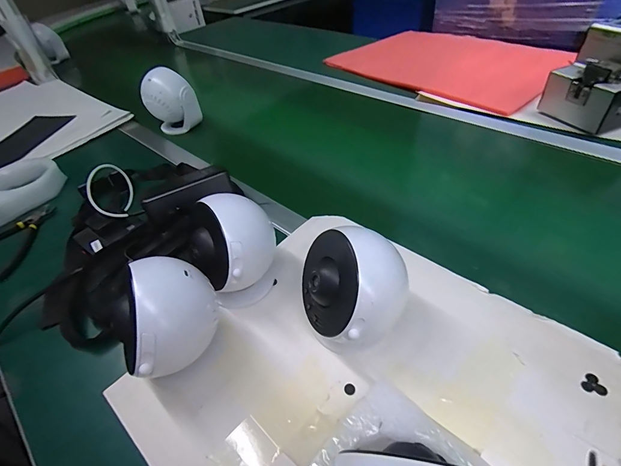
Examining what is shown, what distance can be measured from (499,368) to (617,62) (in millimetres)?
584

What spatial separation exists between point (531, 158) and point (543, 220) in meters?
0.201

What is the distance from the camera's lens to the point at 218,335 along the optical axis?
14.51 inches

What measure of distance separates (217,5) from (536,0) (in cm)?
160.6

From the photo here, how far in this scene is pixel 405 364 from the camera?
33.2 cm

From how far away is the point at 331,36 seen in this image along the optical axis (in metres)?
1.339

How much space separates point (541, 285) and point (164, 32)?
159.6cm

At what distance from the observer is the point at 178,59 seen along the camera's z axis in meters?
1.304

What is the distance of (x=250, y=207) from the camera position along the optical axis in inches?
14.43

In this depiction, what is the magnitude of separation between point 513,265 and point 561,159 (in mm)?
357

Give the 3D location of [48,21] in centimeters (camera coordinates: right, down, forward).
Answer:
(-132.2, -106.7, 170.8)

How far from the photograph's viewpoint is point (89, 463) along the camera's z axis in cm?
32.7

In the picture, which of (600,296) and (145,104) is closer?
(145,104)

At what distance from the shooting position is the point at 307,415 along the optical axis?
309mm

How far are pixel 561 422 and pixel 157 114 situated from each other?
2.713 ft

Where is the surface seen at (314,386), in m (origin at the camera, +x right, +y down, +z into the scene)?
(0.004, 0.149, 0.329)

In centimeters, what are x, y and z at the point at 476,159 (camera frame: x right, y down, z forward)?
(56.4, -25.0, 114.7)

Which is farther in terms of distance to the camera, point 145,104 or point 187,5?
point 187,5

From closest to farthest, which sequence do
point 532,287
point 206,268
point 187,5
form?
1. point 206,268
2. point 532,287
3. point 187,5

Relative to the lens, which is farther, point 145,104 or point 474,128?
point 474,128

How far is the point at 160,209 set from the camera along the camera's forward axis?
478 millimetres

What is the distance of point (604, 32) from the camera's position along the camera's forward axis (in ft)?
1.903

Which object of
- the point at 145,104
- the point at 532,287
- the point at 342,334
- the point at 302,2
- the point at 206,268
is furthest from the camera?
the point at 302,2
